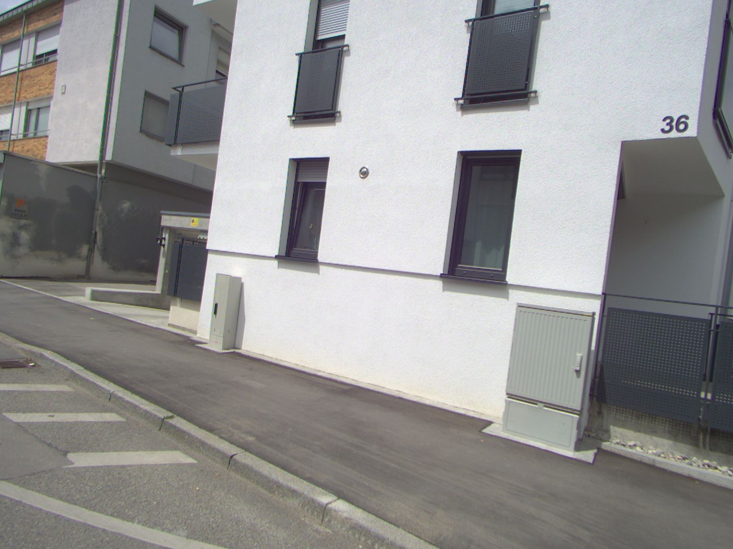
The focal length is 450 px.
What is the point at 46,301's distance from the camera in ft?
33.7

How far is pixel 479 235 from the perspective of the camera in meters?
6.06

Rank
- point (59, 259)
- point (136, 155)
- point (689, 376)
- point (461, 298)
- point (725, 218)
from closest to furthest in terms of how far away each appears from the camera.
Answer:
1. point (689, 376)
2. point (461, 298)
3. point (725, 218)
4. point (59, 259)
5. point (136, 155)

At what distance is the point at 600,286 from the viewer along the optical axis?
4.92 meters

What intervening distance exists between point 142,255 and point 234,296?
10.4 metres

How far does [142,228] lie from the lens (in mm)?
16155

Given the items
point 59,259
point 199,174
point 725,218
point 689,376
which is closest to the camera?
point 689,376

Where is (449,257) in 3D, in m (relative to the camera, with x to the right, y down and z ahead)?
(1.09, -0.22, 5.96)

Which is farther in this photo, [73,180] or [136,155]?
[136,155]

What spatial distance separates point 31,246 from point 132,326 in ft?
23.9

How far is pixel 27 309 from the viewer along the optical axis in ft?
30.3

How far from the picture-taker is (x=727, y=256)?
6996mm

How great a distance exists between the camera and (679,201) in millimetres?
6739

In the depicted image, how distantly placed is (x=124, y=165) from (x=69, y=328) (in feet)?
28.7

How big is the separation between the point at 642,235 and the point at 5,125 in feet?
79.1

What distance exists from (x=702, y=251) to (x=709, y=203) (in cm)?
67

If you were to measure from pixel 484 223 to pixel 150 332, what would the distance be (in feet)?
20.6

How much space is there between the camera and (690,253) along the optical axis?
21.6 feet

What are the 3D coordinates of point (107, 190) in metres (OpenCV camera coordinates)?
(-8.56, -2.67, 14.99)

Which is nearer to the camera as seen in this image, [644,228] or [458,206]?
[458,206]

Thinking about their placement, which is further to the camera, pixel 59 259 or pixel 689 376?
pixel 59 259

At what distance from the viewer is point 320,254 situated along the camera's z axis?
6953 millimetres

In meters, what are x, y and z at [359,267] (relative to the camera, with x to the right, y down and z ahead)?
(-0.10, -0.10, 6.58)
